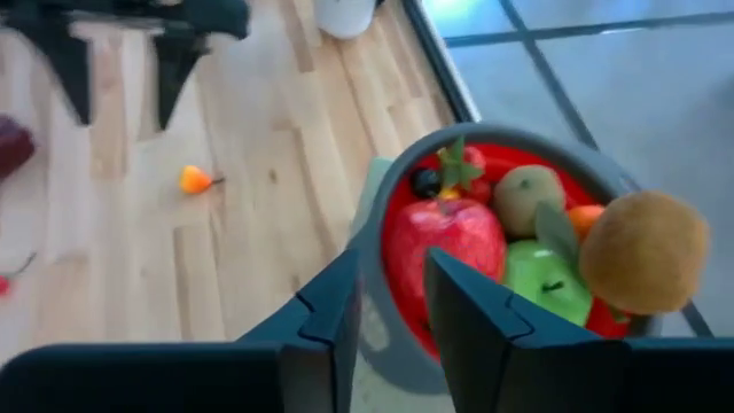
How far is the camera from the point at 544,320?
0.06m

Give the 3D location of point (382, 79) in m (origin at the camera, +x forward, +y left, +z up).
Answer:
(0.576, -0.026, 0.192)

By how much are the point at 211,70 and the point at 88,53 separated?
25.7cm

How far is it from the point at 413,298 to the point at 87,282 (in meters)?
0.37

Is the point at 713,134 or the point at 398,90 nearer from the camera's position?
the point at 398,90

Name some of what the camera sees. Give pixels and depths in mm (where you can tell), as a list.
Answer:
- green apple [540, 281]: 247 mm
- red apple [443, 243]

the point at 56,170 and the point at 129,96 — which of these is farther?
the point at 129,96

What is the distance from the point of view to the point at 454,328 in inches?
3.18

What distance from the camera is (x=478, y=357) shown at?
6.9 centimetres

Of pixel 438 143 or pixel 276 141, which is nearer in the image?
pixel 438 143

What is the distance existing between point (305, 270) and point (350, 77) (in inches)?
11.96

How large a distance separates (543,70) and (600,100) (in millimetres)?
312

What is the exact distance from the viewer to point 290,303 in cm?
7.2

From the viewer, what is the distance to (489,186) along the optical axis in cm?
28.6

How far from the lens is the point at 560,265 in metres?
0.25

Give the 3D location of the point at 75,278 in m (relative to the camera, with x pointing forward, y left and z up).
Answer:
(0.399, 0.313, -0.080)

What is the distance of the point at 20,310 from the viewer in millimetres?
380

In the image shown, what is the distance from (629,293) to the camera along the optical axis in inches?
8.32
